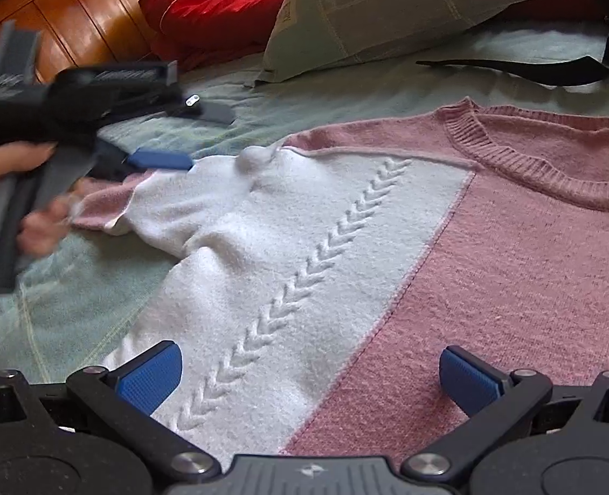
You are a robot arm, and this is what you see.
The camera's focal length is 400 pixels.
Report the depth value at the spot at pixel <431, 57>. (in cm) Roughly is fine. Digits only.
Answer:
41
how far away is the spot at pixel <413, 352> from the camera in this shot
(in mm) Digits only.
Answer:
161
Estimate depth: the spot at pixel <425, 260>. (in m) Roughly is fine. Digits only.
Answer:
0.20
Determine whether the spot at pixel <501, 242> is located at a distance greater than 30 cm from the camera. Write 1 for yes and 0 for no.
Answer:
0
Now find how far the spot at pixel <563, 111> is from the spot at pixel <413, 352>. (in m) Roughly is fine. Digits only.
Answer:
0.24
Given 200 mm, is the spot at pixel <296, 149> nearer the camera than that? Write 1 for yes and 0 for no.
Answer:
0
